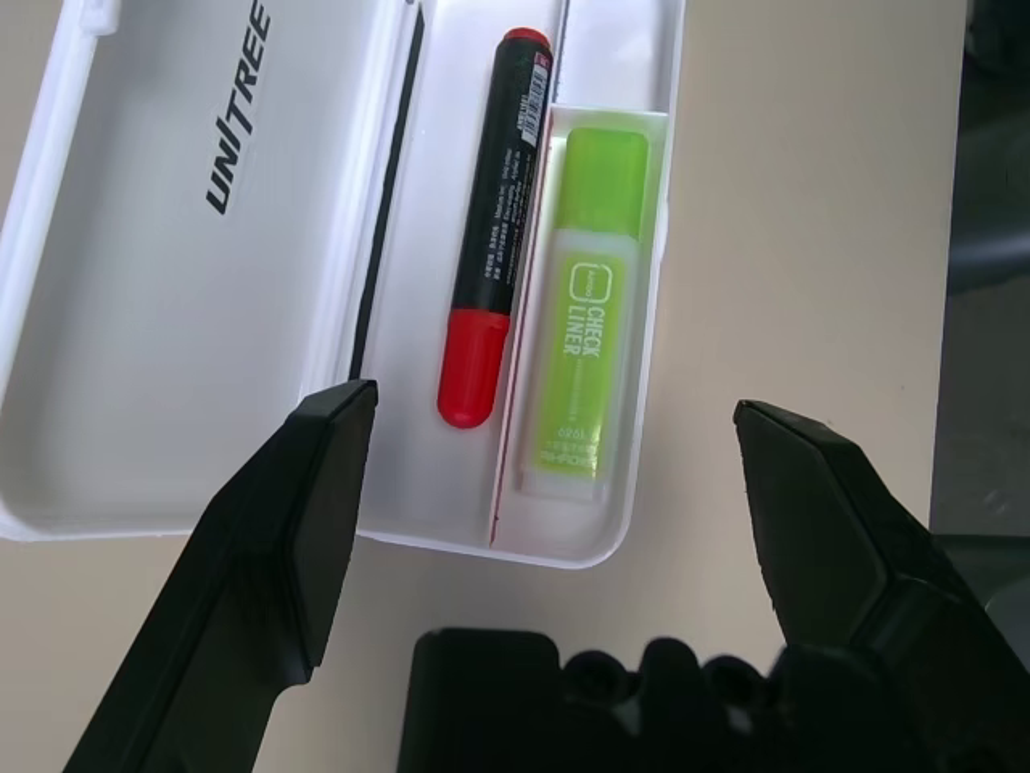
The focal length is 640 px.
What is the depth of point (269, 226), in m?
0.162
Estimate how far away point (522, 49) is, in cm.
19.2
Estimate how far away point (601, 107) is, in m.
0.196
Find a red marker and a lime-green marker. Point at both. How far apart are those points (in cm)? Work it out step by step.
Red marker: pixel (512, 128), depth: about 18.9 cm
Lime-green marker: pixel (596, 248), depth: about 18.3 cm
Offset across the image: about 4.4 cm
Depth offset = 18.9 - 18.3 = 0.6 cm
Total distance = sqrt(offset across the image^2 + depth offset^2) = sqrt(4.4^2 + 0.6^2) = 4.4 cm
